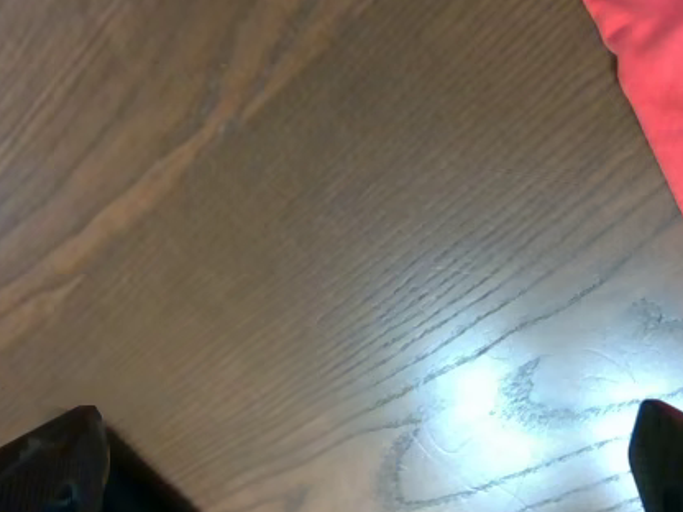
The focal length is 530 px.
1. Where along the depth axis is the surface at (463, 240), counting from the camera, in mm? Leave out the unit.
251
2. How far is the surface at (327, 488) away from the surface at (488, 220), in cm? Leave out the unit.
18.5
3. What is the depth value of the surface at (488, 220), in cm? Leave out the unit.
24.5
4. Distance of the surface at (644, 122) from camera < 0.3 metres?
yes
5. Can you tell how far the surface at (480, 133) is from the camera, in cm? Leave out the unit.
23.5
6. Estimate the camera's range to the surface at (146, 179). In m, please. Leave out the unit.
0.291
